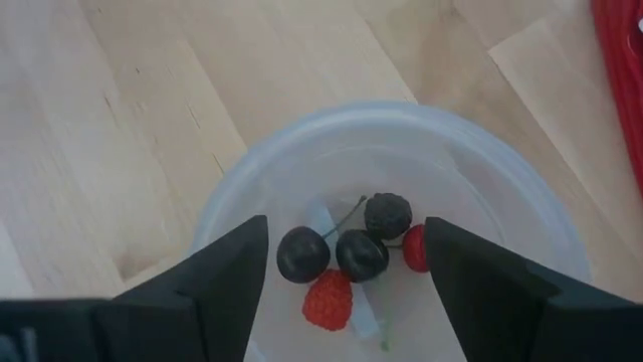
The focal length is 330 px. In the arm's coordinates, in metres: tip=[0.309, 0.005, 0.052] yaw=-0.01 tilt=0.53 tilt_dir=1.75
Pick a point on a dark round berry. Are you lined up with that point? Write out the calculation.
Dark round berry: at (387, 212)
Going straight down, the gripper lands at: (354, 234)
Gap right in the picture ≈ 0.016 m
Gap up in the picture ≈ 0.009 m
Picture right, in the arm's axes = (cos(yaw), sin(yaw)) = (cos(-0.01), sin(-0.01)) = (1.000, -0.010)
Picture up, in the arm's axes = (-sin(yaw), cos(yaw)) = (0.010, 1.000)
Move = gap right * picture right + gap up * picture up = 0.016 * (1.000, -0.010) + 0.009 * (0.010, 1.000) = (0.016, 0.009) m
New position = tip + move = (0.309, 0.005) + (0.016, 0.009) = (0.325, 0.014) m
Length of the move = sqrt(0.016^2 + 0.009^2) = 0.018 m
Lined up (within 0.02 m)? 0.018 < 0.02, so yes
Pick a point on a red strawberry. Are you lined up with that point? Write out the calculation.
Red strawberry: at (327, 308)
Going straight down, the gripper lands at: (354, 234)
Gap right in the picture ≈ -0.013 m
Gap up in the picture ≈ -0.034 m
Picture right, in the arm's axes = (cos(yaw), sin(yaw)) = (cos(-0.01), sin(-0.01)) = (1.000, -0.010)
Picture up, in the arm's axes = (-sin(yaw), cos(yaw)) = (0.010, 1.000)
Move = gap right * picture right + gap up * picture up = -0.013 * (1.000, -0.010) + (-0.034) * (0.010, 1.000) = (-0.013, -0.034) m
New position = tip + move = (0.309, 0.005) + (-0.013, -0.034) = (0.296, -0.029) m
Length of the move = sqrt((-0.013)^2 + (-0.034)^2) = 0.036 m
Lined up (within 0.02 m)? 0.036 >= 0.02, so no
